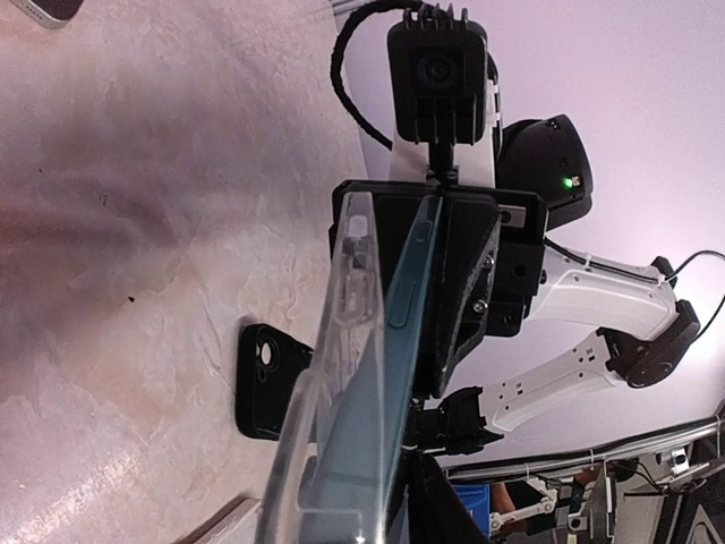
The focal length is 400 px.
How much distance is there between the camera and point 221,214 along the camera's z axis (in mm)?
248

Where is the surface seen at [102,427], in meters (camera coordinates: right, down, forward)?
(-0.107, 0.064, 0.132)

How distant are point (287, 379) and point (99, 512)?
178 mm

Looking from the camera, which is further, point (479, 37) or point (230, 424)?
point (230, 424)

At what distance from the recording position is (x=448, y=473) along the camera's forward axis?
792 mm

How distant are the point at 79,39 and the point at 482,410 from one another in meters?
0.596

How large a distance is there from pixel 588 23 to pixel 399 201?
76.2 cm

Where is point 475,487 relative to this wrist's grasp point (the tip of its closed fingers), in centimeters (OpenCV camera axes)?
(24.4, 42.1, 67.7)

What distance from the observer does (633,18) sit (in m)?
0.560

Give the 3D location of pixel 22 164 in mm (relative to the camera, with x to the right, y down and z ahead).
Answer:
(-132, -42, 111)

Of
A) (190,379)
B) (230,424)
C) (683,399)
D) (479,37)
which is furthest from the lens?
(683,399)

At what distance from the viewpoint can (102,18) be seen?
148 mm

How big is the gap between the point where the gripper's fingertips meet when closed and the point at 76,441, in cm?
11.6

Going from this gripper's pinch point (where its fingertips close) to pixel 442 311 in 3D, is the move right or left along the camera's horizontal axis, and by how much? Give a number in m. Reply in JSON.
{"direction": "right", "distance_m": 0.023}

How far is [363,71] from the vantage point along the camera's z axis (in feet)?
2.297

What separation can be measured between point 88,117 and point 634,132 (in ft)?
2.663

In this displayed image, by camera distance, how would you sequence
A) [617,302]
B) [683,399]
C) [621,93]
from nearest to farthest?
[617,302]
[621,93]
[683,399]

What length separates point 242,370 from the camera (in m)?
0.237

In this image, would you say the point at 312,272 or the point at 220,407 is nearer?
the point at 220,407

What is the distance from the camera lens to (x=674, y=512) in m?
2.830

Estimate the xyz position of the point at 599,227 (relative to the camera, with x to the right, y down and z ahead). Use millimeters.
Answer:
(439, -85, 654)

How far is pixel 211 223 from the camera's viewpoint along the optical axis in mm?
235

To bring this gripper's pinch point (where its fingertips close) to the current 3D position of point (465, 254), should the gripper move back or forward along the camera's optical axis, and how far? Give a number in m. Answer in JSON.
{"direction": "forward", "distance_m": 0.043}

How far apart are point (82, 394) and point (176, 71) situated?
194 millimetres

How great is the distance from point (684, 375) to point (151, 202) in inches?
37.51

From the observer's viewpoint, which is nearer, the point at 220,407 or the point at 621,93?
the point at 220,407

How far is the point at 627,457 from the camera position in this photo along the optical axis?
0.682m
